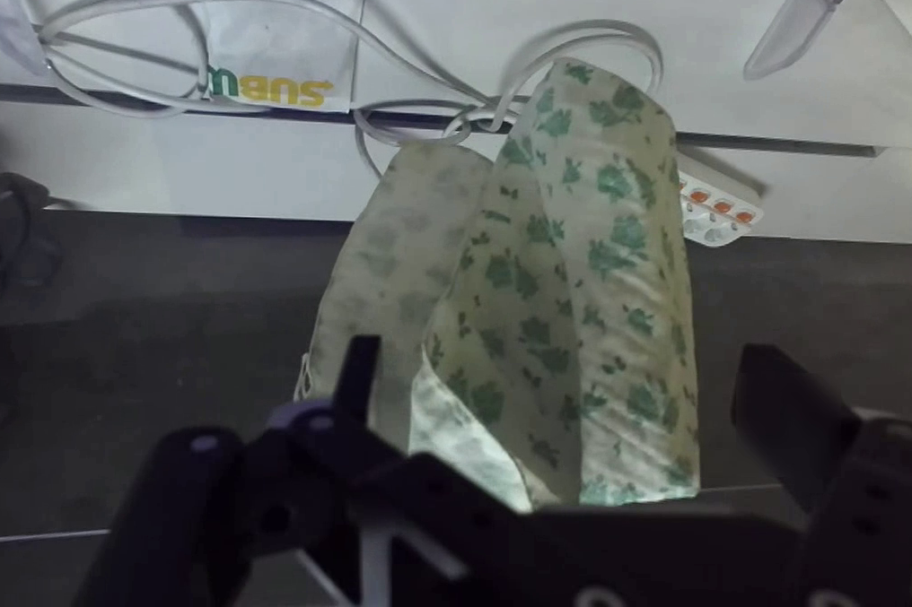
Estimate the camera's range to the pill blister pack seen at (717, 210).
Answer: 73.4 centimeters
